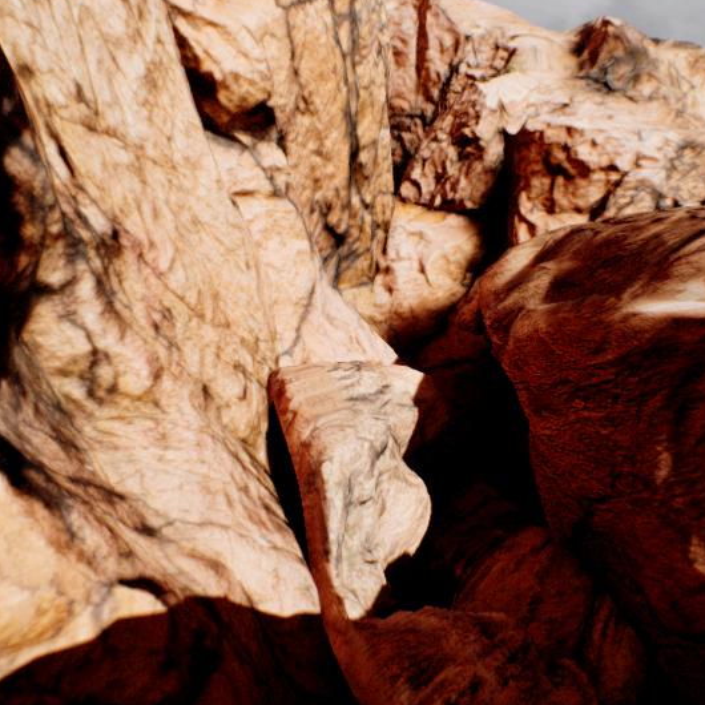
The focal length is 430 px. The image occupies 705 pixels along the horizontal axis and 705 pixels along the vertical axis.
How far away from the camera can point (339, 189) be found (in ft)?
84.7

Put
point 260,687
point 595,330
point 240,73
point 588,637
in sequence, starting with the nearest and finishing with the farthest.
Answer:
point 260,687 < point 595,330 < point 588,637 < point 240,73

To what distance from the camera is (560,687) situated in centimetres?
815

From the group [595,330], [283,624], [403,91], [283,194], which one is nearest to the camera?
[283,624]

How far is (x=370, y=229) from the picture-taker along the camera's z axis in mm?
30049

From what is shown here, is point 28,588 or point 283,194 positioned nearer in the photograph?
point 28,588

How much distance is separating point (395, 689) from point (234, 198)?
17553 mm

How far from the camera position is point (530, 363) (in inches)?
517

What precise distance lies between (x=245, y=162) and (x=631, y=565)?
20135 millimetres

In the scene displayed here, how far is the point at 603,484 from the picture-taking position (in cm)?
1079

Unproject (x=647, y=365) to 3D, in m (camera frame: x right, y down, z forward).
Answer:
(7.03, 0.30, 9.69)

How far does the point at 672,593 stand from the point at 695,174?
25.2 metres

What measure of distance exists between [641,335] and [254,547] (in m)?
10.2

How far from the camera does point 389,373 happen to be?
1631 cm

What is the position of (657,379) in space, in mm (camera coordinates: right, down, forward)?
(7134, 637, 9459)

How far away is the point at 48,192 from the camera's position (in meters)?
7.69

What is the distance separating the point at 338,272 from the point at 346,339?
11.1m

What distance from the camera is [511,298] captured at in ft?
51.5

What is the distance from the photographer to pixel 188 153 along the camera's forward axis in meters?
14.5

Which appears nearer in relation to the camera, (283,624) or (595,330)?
(283,624)

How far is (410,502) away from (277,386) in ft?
20.0

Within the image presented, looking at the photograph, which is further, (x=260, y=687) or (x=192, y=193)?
(x=192, y=193)

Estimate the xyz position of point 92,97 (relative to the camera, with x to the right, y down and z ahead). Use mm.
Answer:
(-6012, -5912, 10561)
